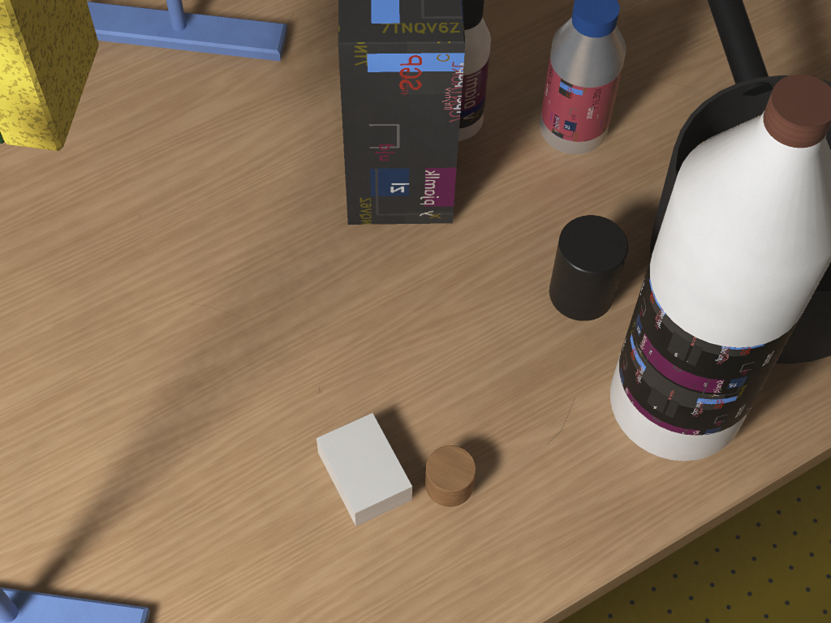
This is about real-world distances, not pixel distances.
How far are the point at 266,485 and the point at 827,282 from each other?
0.405 meters

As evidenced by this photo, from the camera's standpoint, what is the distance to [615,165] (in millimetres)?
964

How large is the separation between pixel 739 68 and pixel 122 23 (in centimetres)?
45.8

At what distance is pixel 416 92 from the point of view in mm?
809

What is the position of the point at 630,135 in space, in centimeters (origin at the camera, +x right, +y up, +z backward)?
(15.8, 13.0, -97.8)

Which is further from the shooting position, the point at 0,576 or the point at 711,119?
the point at 711,119

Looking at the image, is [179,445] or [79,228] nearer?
[179,445]

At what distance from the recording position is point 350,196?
2.968ft

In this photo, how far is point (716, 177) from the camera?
644 millimetres

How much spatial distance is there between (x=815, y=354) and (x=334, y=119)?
1.247 ft

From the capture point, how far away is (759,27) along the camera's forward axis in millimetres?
1031

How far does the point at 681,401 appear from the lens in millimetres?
782

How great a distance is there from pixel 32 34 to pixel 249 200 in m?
0.343

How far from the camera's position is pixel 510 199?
3.111 feet

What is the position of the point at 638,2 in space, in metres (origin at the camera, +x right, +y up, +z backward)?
(0.175, 0.243, -1.042)

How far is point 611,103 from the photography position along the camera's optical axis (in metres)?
0.933

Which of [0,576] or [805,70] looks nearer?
[0,576]

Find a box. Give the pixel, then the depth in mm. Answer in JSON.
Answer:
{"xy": [401, 108], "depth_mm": 822}
